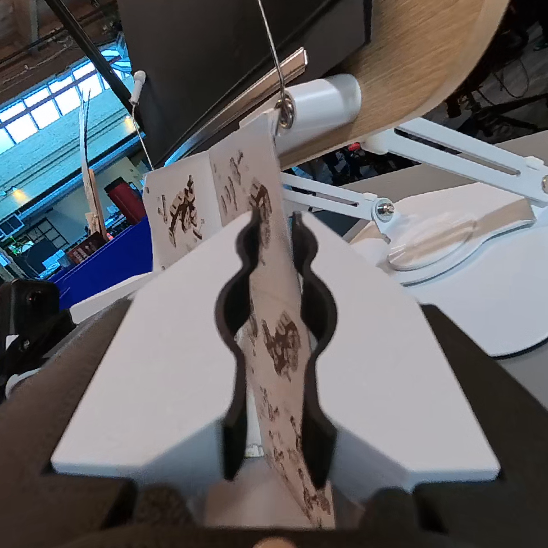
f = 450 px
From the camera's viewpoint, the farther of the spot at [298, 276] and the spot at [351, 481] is the spot at [298, 276].
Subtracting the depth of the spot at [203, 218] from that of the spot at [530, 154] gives 14.7 cm.
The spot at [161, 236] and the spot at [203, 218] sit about 6.0 cm from each other.
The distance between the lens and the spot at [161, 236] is 25.0 cm.
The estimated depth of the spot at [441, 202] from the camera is 36.0 cm.
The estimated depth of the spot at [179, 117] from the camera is 28.6 cm.
